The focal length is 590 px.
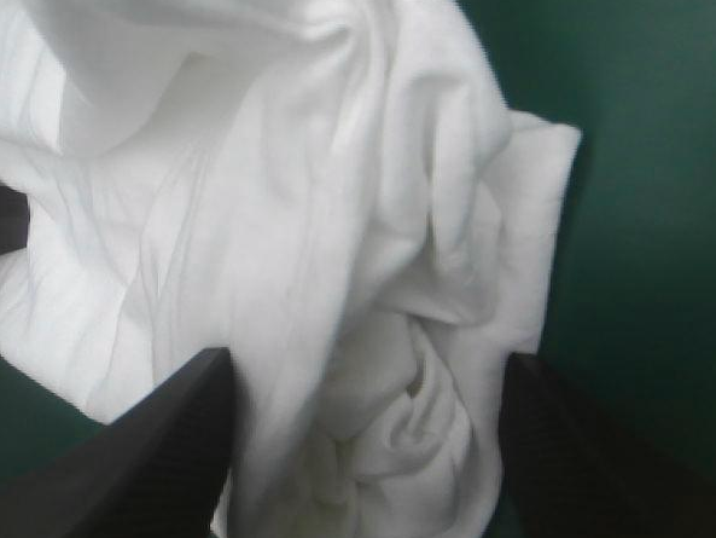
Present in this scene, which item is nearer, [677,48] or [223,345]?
[677,48]

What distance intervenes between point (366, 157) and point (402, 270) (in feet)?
0.072

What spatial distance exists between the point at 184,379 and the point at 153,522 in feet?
0.085

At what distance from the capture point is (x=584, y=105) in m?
0.103

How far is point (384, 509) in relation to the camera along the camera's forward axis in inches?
4.89

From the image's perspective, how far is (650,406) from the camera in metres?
0.107

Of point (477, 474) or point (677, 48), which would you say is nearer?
point (677, 48)

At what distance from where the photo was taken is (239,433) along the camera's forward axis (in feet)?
0.396

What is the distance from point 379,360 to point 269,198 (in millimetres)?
38

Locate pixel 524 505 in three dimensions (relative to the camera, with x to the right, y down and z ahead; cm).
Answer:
(3.0, 4.2, 11.0)

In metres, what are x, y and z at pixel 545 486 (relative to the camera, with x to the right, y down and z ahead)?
(0.031, 0.035, 0.100)

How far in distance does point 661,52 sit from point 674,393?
2.24 inches

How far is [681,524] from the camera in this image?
0.067 metres

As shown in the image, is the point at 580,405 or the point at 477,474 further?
the point at 477,474

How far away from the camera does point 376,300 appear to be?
11.5 cm

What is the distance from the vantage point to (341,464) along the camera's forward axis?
4.92 inches

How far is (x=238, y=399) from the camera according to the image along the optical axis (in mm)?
120

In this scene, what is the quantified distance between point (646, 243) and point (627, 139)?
0.018 metres

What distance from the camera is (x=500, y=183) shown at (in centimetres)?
11.1

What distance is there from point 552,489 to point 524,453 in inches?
0.46

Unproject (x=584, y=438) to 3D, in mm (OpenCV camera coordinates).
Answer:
(33, 24, 88)
